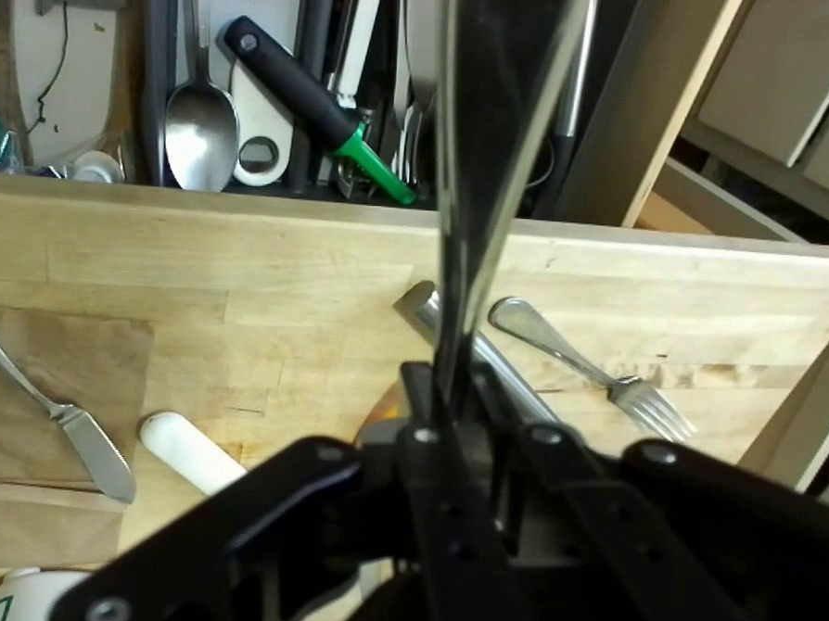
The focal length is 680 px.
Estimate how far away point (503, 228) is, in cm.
13.8
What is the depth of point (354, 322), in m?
0.401
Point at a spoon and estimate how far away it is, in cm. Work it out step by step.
Pixel: (200, 112)
Endpoints: (172, 95), (229, 95)
Span in pixels = 229 − 172 = 57 px
Actual span ≈ 3.9 cm
Distance = focal length × actual span ÷ span in pixels = 680 × 3.9 ÷ 57 = 46.5 cm
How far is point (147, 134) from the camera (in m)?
0.469
